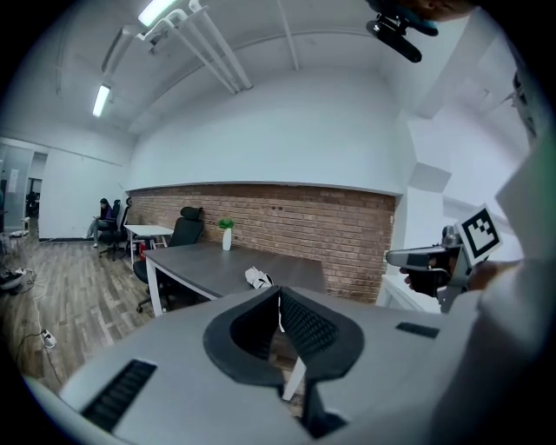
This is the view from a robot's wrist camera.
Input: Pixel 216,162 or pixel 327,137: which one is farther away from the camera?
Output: pixel 216,162
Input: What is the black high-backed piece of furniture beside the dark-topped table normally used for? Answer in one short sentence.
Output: It is an office chair, used for sitting at a desk or table.
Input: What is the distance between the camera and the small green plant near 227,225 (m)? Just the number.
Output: 1.14
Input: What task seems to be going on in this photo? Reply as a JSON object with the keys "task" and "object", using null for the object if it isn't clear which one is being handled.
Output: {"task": "moving a hand-held or robot gripper around an office, with nothing clearly grasped yet", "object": null}
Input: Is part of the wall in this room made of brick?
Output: Yes, the lower part.
